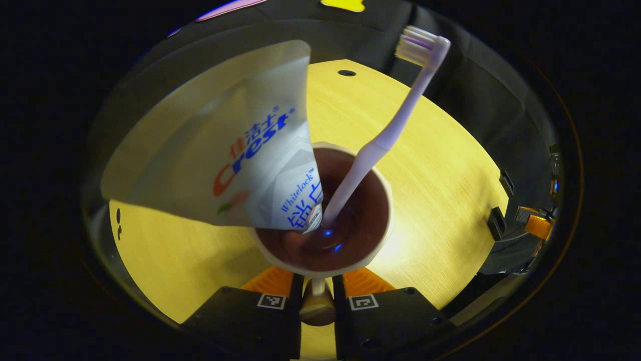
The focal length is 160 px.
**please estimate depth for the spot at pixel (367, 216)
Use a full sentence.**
The camera is separated from the spot at pixel (367, 216) by 10.5cm.

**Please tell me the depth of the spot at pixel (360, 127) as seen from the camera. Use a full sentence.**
The camera sees the spot at pixel (360, 127) at a depth of 26.2cm.

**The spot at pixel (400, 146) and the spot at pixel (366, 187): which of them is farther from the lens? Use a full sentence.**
Of the pair the spot at pixel (400, 146) and the spot at pixel (366, 187), the one farther out is the spot at pixel (400, 146).

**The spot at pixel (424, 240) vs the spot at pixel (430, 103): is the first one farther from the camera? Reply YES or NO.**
NO

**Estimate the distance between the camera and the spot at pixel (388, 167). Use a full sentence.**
In camera coordinates, the spot at pixel (388, 167) has a depth of 22.9cm.

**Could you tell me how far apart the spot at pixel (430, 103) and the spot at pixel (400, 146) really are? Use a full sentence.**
The distance of the spot at pixel (430, 103) from the spot at pixel (400, 146) is about 25.7cm.

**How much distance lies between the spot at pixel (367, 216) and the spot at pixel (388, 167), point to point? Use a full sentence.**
The spot at pixel (367, 216) and the spot at pixel (388, 167) sit about 15.4cm from each other.

